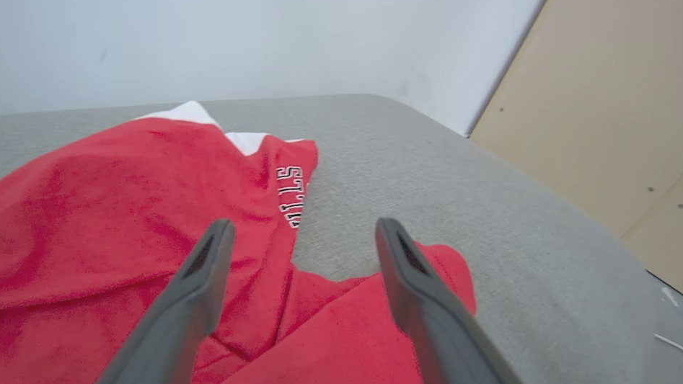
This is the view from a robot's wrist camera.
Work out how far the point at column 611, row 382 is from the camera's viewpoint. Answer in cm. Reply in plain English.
27.5 cm from the camera.
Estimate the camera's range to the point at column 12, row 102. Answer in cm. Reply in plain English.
Looks like 38.0 cm.
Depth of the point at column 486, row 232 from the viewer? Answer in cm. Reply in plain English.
Depth: 37.8 cm.
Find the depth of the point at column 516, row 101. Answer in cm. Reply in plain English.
Approximately 125.6 cm.
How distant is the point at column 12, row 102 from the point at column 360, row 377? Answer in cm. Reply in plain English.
~50.5 cm
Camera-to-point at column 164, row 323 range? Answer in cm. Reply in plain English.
The depth is 6.5 cm.
